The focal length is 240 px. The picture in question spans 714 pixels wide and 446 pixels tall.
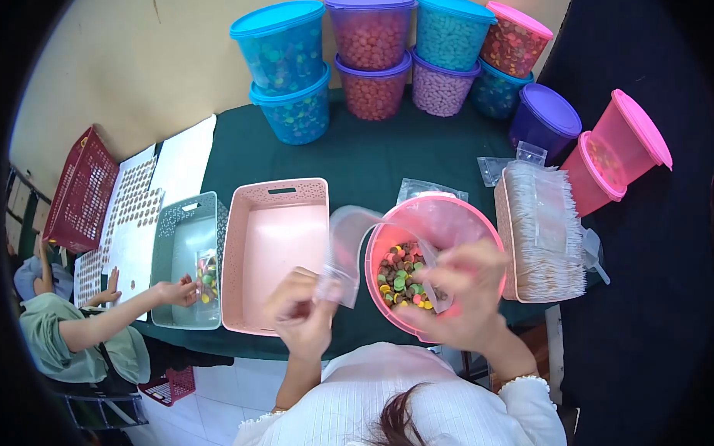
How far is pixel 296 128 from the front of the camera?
564mm

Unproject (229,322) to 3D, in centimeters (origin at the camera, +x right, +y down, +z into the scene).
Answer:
(-25.5, 19.9, 39.1)

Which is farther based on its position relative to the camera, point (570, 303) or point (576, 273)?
point (570, 303)

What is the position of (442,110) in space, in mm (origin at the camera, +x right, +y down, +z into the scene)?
(252, -336, 617)

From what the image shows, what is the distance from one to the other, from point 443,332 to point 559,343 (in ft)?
3.092

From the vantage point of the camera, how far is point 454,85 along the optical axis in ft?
1.706

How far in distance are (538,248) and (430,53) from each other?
52.6 centimetres

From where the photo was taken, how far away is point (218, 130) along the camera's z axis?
0.688 m

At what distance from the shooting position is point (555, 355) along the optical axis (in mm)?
595

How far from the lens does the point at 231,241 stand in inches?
18.39

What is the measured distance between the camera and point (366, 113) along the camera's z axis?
623mm

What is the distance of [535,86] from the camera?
438 millimetres

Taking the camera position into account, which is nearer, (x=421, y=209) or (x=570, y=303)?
(x=421, y=209)

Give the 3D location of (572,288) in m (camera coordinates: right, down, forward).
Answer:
(0.462, 0.147, 0.336)

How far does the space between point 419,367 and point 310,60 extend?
1.930 feet

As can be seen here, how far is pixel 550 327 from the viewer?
652mm

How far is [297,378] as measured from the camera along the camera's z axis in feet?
0.731

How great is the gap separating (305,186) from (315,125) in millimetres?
193

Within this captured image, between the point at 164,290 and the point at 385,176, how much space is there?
58.7cm

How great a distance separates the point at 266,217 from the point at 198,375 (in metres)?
1.356
